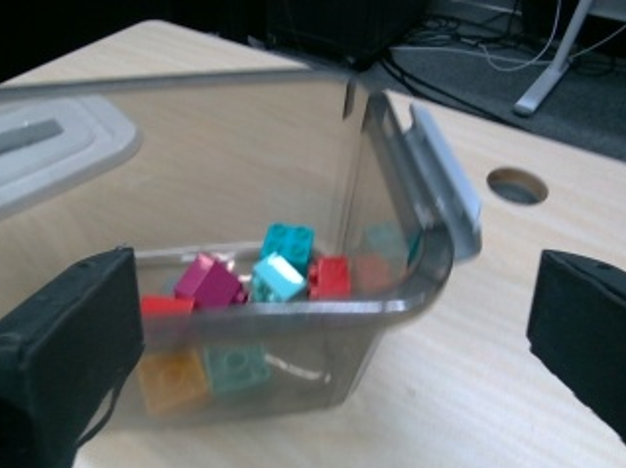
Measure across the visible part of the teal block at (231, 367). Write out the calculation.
True size ≈ 2.4 cm
Endpoints: (208, 372), (264, 361)
Apparent size = √((264 - 208)² + (372 - 361)²) = 57 px
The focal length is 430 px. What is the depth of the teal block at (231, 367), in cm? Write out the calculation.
Depth = focal length × true size / apparent size = 430 × 2.4 / 57 = 18.1 cm
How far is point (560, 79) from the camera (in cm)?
173.5
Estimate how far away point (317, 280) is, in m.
0.260
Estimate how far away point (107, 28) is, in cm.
126.4
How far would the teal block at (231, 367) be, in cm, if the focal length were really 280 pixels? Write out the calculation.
Depth = focal length × true size / apparent size = 280 × 2.4 / 57 = 11.8 cm
